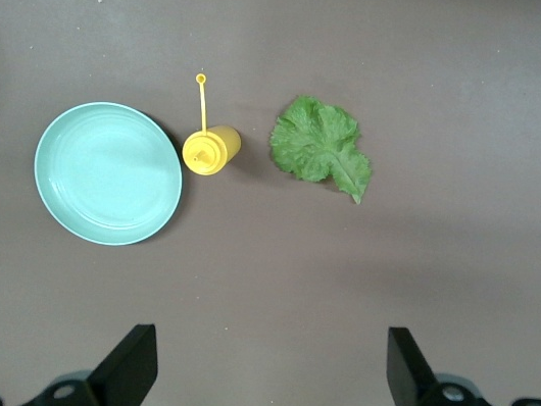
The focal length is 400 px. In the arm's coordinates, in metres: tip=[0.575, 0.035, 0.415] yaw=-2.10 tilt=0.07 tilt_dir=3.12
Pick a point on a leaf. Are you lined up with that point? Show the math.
Leaf: pixel (313, 137)
Spot straight below the gripper: (281, 184)
Gap right in the image ≈ 0.043 m
Gap up in the image ≈ 0.068 m
Image right, in the arm's axes = (cos(yaw), sin(yaw)) = (cos(-2.10), sin(-2.10)) = (-0.505, -0.863)
Image up, in the arm's axes = (-sin(yaw), cos(yaw)) = (0.863, -0.505)
Move = gap right × image right + gap up × image up = 0.043 × (-0.505, -0.863) + 0.068 × (0.863, -0.505) = (0.037, -0.071) m
Goal = tip + move = (0.575, 0.035) + (0.037, -0.071) = (0.612, -0.036) m
Distance to move = √(0.037² + (-0.071)²) = 0.080 m
Lined up (within 0.02 m)? 0.080 ≥ 0.02, so no
